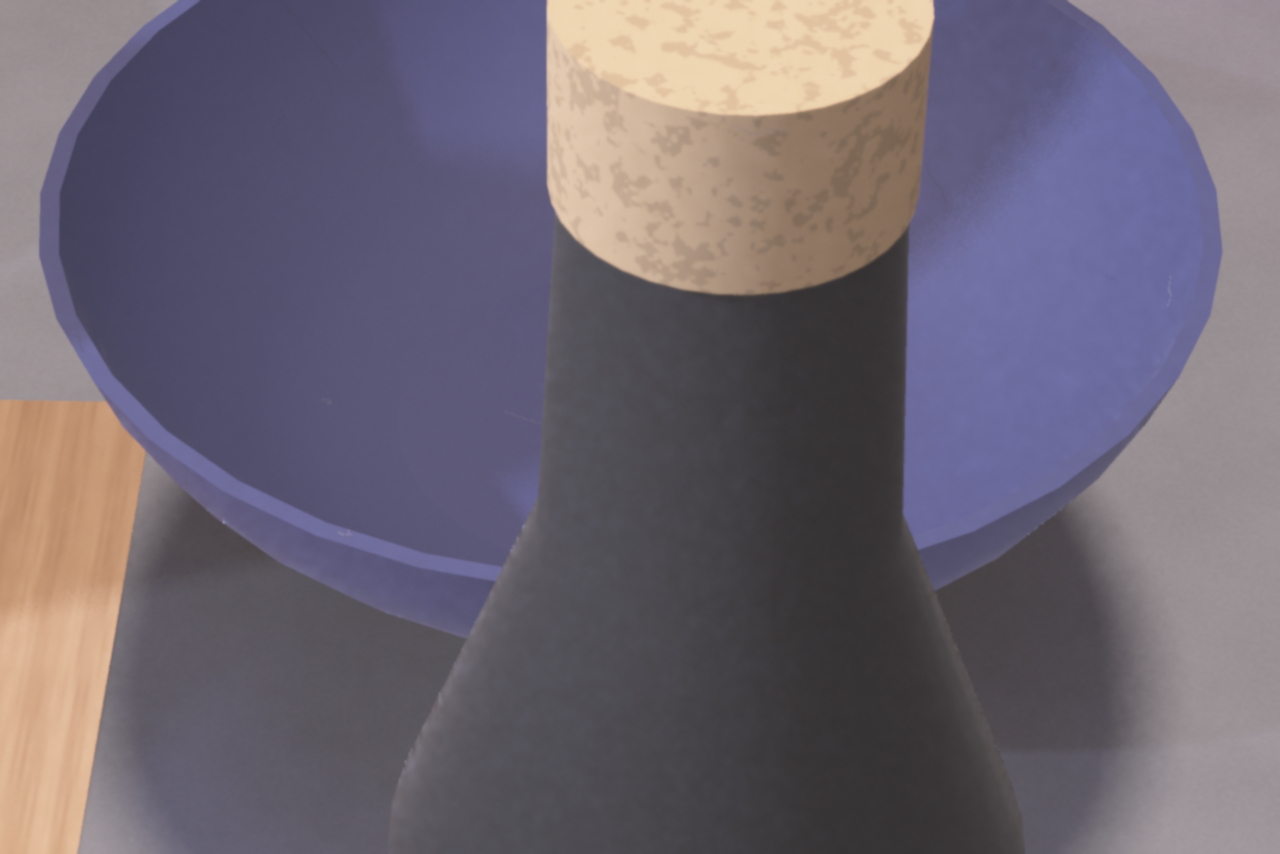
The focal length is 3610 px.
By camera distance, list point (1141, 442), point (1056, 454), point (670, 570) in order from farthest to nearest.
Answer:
1. point (1141, 442)
2. point (1056, 454)
3. point (670, 570)

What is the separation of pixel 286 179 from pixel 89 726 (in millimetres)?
114

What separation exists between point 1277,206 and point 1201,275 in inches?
4.06

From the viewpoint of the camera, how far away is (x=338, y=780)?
0.535 meters

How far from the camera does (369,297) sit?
0.611m

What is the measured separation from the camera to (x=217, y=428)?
1.861 ft

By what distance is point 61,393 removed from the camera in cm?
60.1

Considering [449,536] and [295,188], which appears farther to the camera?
[295,188]

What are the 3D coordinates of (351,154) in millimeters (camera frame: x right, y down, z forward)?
(-50, -47, 621)

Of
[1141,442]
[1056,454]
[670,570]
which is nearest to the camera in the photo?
[670,570]

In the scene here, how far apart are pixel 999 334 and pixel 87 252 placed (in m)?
0.150

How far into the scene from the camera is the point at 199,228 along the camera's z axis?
1.954 ft

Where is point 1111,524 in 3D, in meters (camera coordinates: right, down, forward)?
(0.076, 0.016, 0.581)

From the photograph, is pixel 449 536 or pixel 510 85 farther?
pixel 510 85

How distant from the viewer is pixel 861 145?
274 mm

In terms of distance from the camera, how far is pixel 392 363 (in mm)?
602

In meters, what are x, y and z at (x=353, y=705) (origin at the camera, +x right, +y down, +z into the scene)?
(-0.043, 0.042, 0.547)

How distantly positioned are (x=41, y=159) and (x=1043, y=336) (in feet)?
0.617

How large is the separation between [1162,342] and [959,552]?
0.209 ft

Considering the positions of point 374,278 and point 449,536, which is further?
point 374,278

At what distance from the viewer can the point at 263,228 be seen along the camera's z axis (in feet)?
1.988

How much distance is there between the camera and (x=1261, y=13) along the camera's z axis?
69.3 centimetres

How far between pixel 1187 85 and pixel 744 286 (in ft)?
1.346
